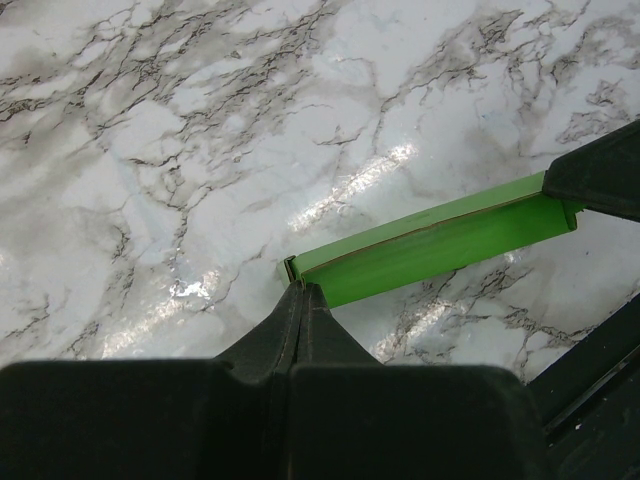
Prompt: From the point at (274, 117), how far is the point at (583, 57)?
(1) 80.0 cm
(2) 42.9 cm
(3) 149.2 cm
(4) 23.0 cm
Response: (4) 23.0 cm

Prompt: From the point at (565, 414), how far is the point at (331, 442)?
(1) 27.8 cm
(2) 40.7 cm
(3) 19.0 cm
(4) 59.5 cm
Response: (1) 27.8 cm

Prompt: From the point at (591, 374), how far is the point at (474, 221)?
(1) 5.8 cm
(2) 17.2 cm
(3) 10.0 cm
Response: (2) 17.2 cm

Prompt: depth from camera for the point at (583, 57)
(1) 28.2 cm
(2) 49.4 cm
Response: (1) 28.2 cm

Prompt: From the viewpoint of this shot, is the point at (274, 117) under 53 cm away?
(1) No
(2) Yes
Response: (2) Yes

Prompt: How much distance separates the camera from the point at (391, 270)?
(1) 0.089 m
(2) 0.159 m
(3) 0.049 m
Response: (2) 0.159 m

